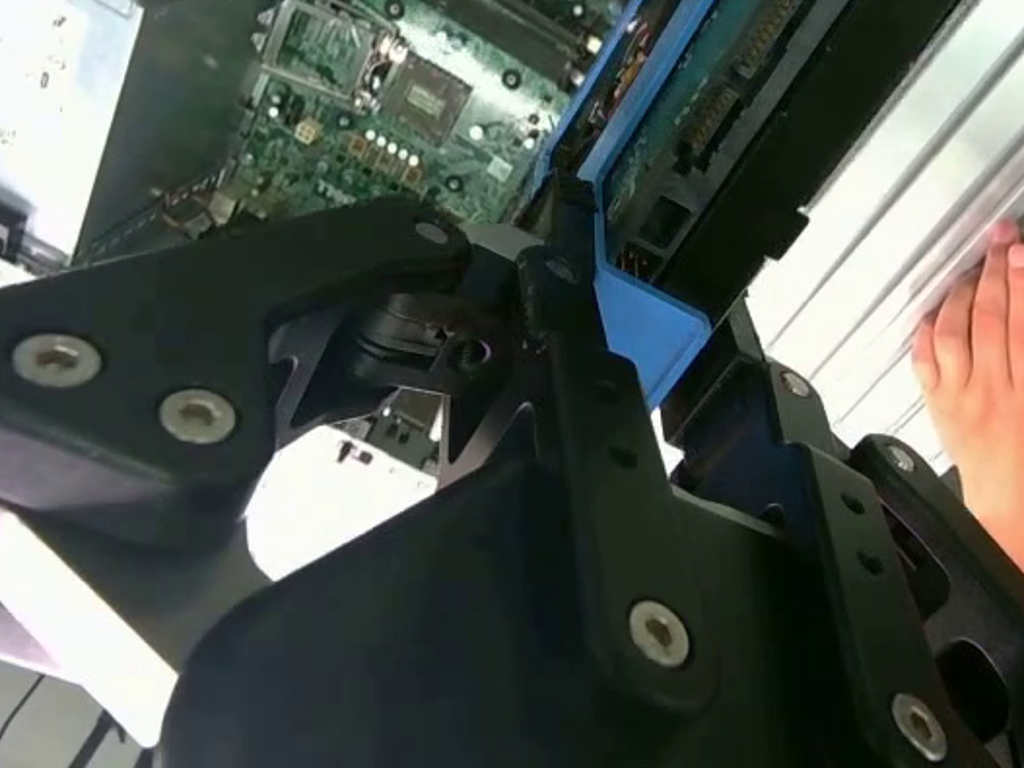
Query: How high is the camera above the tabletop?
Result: It's 46.0cm up.
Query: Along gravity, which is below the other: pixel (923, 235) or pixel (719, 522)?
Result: Pixel (923, 235) is lower.
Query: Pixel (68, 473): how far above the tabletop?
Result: It's 41.6cm up.
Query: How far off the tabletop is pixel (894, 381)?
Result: Its height is 0.0cm.
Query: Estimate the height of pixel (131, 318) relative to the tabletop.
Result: It's 40.0cm up.
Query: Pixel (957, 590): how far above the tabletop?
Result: It's 38.8cm up.
